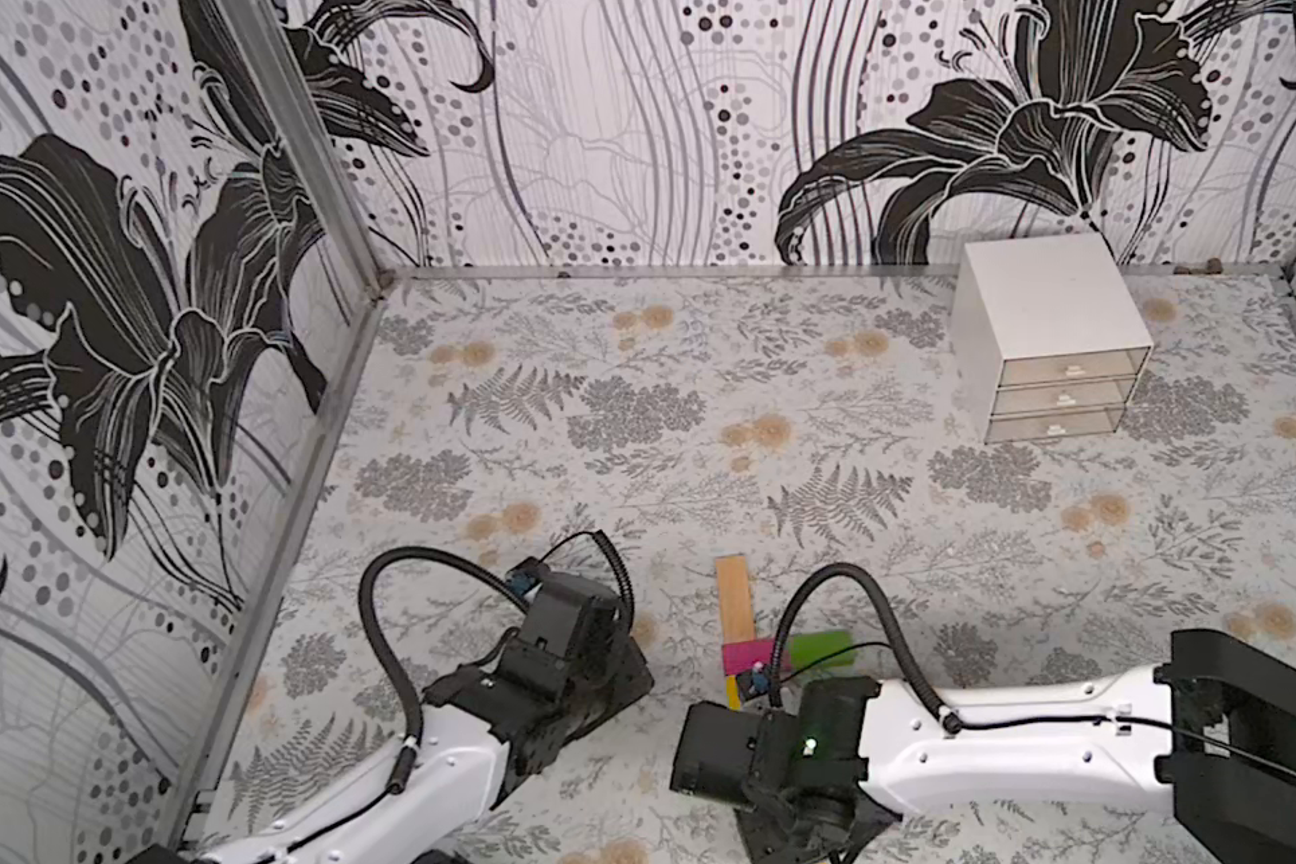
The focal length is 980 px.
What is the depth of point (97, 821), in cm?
80.8
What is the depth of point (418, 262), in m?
1.267
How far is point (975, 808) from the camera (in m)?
0.834
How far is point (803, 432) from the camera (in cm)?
108.7
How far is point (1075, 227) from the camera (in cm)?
123.0
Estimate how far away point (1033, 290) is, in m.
1.016
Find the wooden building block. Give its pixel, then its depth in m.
(735, 582), 0.956 m
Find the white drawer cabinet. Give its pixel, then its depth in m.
(1052, 336), 0.981 m
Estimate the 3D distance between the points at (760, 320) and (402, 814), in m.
0.753
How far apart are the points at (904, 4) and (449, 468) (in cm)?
68.6
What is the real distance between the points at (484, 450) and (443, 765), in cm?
53.9
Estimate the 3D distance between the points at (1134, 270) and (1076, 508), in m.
0.402
